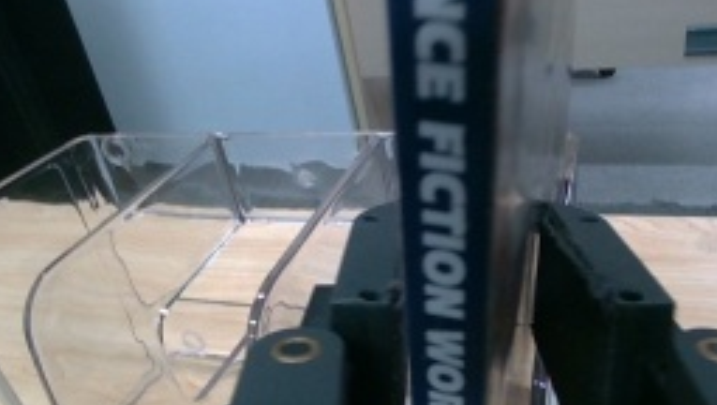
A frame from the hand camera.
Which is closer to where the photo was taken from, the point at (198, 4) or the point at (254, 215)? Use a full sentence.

Of the point at (198, 4) and the point at (254, 215), the one in front from the camera's view is the point at (254, 215).

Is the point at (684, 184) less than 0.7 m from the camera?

No

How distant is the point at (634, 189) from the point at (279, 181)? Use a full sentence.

The point at (634, 189) lies at a distance from the point at (279, 181) of about 1.45 m.

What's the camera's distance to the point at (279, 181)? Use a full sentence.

The camera depth at the point at (279, 181) is 0.29 m.

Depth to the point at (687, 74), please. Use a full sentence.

Looking through the camera, the point at (687, 74) is about 2.03 m away.

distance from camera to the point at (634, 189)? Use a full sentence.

From where the picture was taken, the point at (634, 189) is about 1.53 m away.

